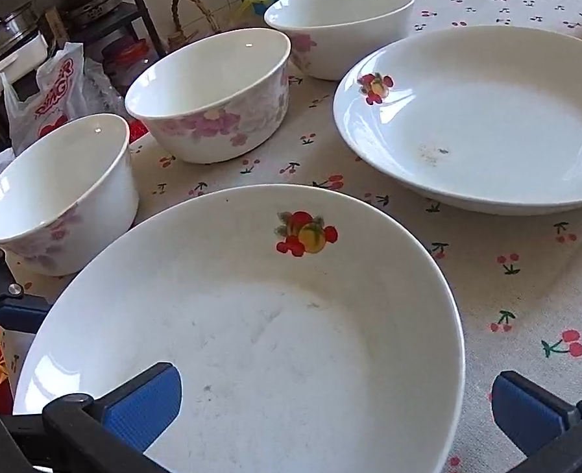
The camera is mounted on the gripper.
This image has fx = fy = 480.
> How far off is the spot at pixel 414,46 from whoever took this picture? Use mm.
289 mm.
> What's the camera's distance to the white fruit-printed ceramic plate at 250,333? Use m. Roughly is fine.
0.20 m.
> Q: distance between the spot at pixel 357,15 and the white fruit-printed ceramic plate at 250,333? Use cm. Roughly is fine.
27 cm.
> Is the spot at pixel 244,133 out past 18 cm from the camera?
Yes.
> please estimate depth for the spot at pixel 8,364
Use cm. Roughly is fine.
24 cm.
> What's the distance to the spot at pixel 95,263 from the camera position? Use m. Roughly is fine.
0.22 m.
